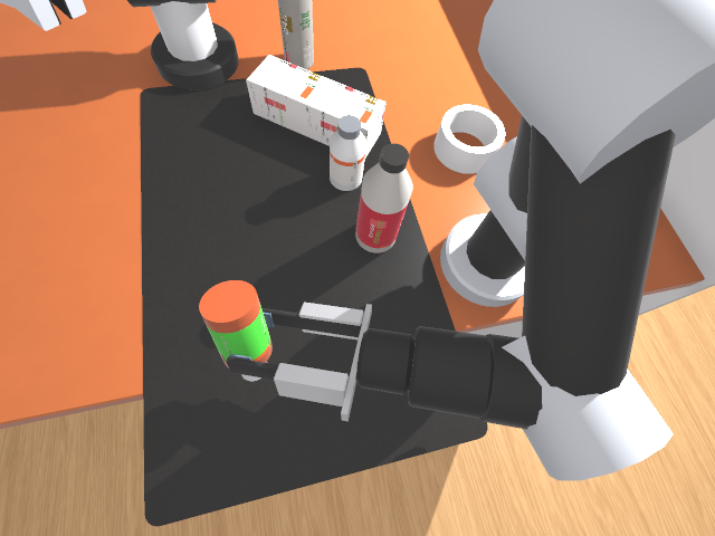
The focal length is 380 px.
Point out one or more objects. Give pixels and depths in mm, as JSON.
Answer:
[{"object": "bottle", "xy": [237, 322], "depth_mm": 327}, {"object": "box", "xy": [311, 102], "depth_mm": 564}]

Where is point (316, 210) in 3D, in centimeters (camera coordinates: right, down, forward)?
(-6.1, -8.6, 56.6)

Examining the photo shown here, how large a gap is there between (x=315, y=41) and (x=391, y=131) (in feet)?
0.832

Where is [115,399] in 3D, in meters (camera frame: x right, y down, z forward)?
(-0.282, 0.153, 0.441)

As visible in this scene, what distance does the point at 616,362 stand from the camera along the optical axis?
0.274m

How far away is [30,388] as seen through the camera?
43.9 cm

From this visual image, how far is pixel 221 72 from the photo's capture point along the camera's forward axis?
2.090 feet

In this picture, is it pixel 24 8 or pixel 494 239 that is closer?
pixel 24 8

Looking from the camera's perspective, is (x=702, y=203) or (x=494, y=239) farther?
(x=702, y=203)

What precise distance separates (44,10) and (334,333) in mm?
319

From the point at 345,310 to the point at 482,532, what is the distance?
4.052 ft

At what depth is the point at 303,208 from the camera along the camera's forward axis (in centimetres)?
56.6

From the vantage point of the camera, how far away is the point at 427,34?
75.4 cm

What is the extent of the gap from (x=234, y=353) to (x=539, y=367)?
0.265 m

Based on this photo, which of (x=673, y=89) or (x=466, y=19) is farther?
(x=466, y=19)

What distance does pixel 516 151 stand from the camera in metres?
0.315

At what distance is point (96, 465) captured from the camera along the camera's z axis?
4.004 ft

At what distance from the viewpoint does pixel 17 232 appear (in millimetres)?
517
